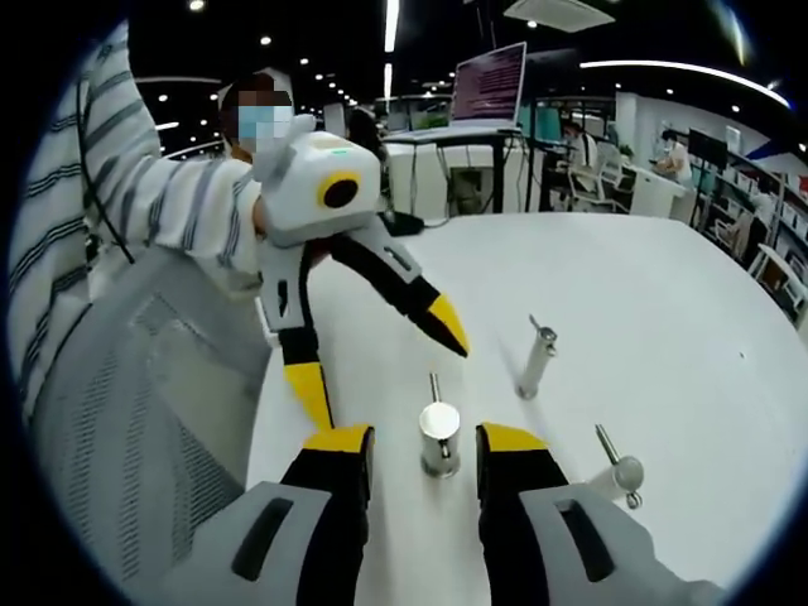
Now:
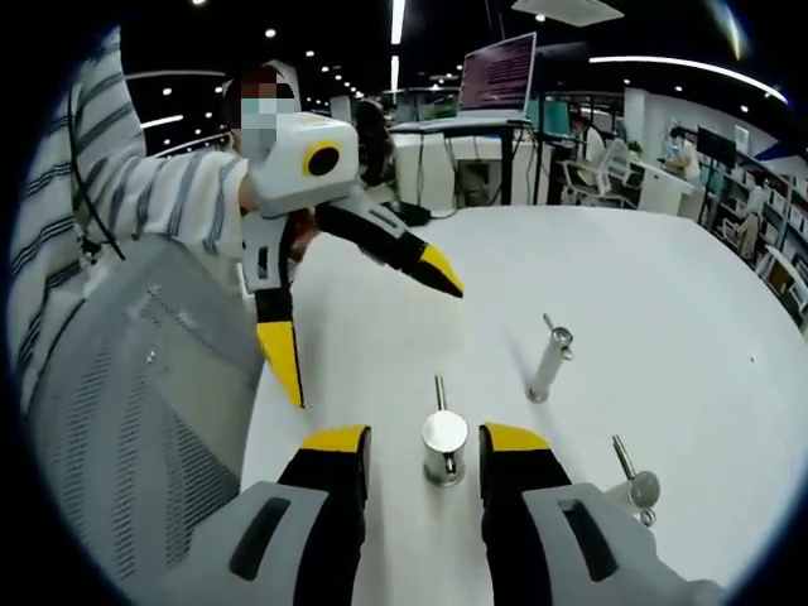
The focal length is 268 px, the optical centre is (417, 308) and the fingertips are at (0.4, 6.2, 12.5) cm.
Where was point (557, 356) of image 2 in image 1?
[543, 354]
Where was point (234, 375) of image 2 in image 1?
[234, 378]
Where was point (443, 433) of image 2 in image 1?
[438, 423]
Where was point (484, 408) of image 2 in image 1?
[477, 404]
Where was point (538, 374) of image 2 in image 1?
[526, 372]
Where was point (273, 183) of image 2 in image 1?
[287, 213]
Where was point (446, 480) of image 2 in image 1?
[442, 471]
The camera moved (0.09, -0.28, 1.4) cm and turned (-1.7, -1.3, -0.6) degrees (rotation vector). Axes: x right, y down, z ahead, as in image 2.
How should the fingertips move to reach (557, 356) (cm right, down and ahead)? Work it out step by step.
In image 1: (543, 354)
Lens distortion: too large to triangulate
Depth by eye ~ 14.2 cm
Right of the camera ~ 8.3 cm
Down from the camera ~ 2.9 cm
Offset = (right, down, depth) - fingertips = (8.3, 2.9, 14.2) - (0.4, 6.2, 12.5) = (7.9, -3.3, 1.7) cm
Between the fingers? no
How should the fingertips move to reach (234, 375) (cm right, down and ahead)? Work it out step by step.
In image 1: (234, 378)
Lens distortion: too large to triangulate
Depth by eye ~ 19.4 cm
Right of the camera ~ -16.5 cm
Down from the camera ~ 6.0 cm
Offset = (right, down, depth) - fingertips = (-16.5, 6.0, 19.4) - (0.4, 6.2, 12.5) = (-16.9, -0.2, 6.9) cm
Between the fingers? no
